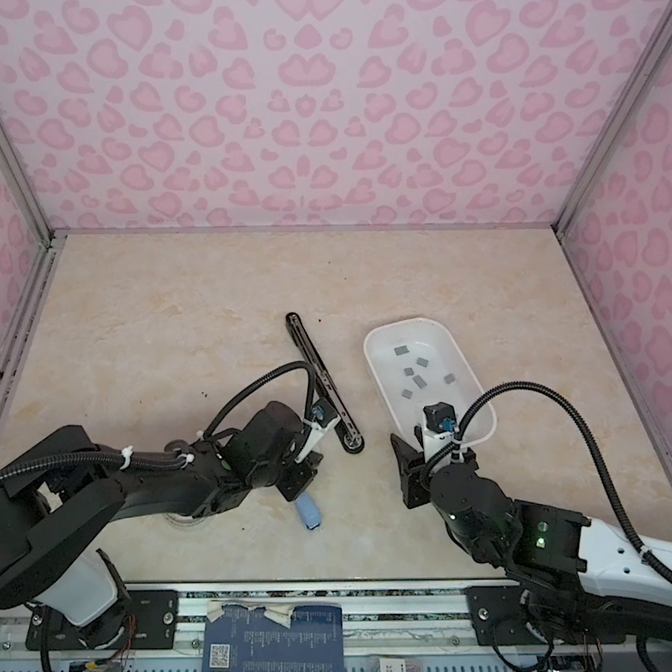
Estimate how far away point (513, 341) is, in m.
1.043
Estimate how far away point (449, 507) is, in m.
0.586
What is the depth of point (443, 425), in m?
0.676
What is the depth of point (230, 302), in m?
1.110
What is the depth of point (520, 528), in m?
0.598
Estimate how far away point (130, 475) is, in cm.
51.1
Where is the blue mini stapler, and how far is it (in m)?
(310, 514), 0.813 m
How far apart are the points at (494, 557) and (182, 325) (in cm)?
66.8
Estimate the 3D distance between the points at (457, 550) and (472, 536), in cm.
23.6
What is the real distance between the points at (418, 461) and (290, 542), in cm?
25.0
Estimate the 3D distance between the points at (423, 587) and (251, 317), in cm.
54.2
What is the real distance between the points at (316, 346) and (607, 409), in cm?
52.4
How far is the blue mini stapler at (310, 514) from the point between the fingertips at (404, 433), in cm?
18.5
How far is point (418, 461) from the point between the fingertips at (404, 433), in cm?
8.6
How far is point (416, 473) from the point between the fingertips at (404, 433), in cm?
10.9
